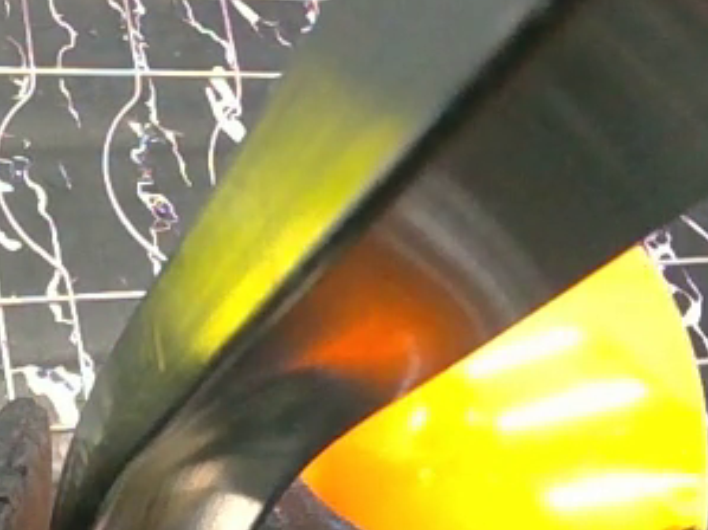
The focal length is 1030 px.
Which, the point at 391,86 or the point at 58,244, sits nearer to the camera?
the point at 391,86

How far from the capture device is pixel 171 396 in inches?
3.07

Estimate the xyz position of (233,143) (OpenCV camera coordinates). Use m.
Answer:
(-0.050, -0.049, 0.415)

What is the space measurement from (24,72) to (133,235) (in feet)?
0.255

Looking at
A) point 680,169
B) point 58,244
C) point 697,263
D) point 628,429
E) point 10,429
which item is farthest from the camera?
point 697,263

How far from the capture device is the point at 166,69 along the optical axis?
16.30 inches

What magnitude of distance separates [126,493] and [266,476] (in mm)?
12

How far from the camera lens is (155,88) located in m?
0.408

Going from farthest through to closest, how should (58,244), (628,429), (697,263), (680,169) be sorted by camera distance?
(697,263), (58,244), (628,429), (680,169)

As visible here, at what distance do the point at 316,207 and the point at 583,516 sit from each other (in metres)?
0.104

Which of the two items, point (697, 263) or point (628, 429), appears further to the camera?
point (697, 263)

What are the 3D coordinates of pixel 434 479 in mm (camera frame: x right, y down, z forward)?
(11, 31, 153)

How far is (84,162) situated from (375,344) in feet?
1.083

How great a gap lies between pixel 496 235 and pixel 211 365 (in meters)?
0.024

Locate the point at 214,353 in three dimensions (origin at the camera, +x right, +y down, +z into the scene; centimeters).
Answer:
(-1.0, 0.6, 7.3)

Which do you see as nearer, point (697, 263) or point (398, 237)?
point (398, 237)

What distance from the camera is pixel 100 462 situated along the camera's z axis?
0.088 meters

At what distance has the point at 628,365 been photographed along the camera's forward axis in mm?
156

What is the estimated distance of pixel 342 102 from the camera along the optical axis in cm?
6.3

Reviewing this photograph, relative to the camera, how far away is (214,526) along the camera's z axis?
0.091m

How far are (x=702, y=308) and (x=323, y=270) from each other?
46.1cm

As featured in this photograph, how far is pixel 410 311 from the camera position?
0.068m

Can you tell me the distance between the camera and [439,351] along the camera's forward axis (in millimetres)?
72
